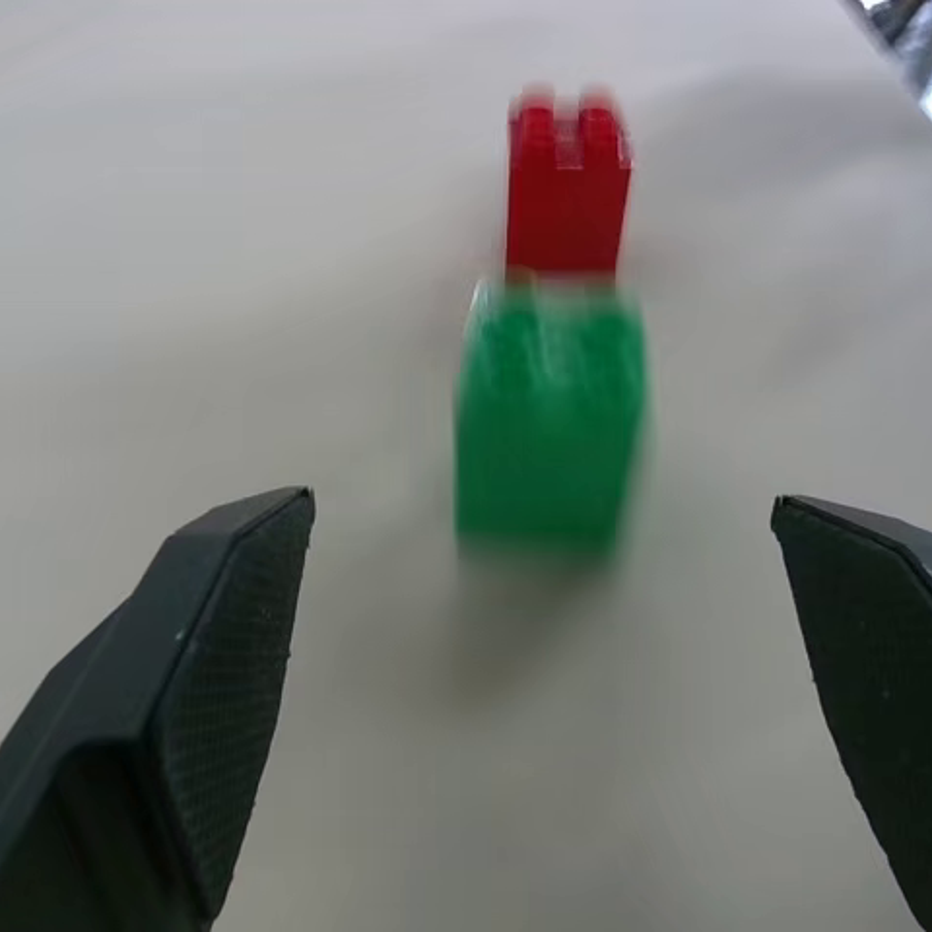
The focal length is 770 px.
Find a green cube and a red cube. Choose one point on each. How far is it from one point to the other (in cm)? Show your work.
Green cube: at (552, 437), depth ≈ 14.2 cm
Red cube: at (567, 189), depth ≈ 20.8 cm
Offset across the image ≈ 7.1 cm
Depth offset = 20.8 − 14.2 = 6.6 cm
Total distance = √(offset across the image² + depth offset²) = √(7.1² + 6.6²) = 9.7 cm
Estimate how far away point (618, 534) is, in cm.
15.8
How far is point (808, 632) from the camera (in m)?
0.095
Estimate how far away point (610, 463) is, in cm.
14.4
